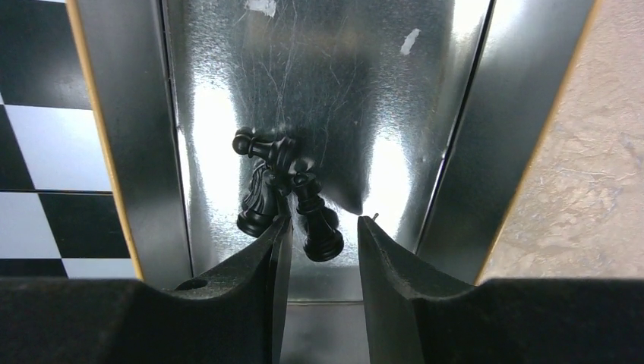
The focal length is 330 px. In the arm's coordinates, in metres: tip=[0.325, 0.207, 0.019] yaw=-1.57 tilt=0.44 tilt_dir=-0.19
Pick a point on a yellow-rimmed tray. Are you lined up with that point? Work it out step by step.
Yellow-rimmed tray: at (426, 113)
Spot straight below the gripper: (324, 220)
Gap right in the image ≈ 0.042 m
Gap up in the image ≈ 0.047 m
Image right, in the arm's axes = (cos(yaw), sin(yaw)) = (cos(-1.57), sin(-1.57)) = (0.001, -1.000)
Image up, in the arm's axes = (-sin(yaw), cos(yaw)) = (1.000, 0.001)
Move = gap right * image right + gap up * image up = 0.042 * (0.001, -1.000) + 0.047 * (1.000, 0.001) = (0.047, -0.042) m
New position = tip + move = (0.325, 0.207) + (0.047, -0.042) = (0.372, 0.165) m
Length of the move = sqrt(0.047^2 + (-0.042)^2) = 0.063 m
Lined up (within 0.02 m)? 0.063 >= 0.02, so no
